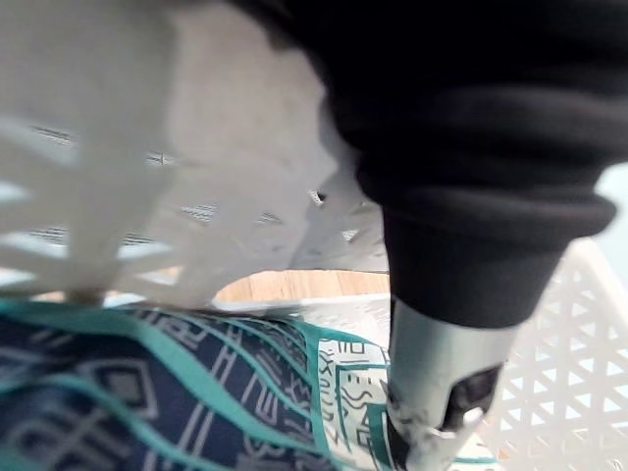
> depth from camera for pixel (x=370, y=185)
Around 7.3 centimetres.
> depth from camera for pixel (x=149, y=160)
Around 7.1 centimetres.
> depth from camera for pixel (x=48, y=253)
Around 7.4 centimetres.
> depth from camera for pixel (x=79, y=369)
Around 6.7 centimetres.
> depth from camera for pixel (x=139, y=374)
Around 7.3 centimetres.
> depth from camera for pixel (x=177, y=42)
Around 6.0 centimetres.
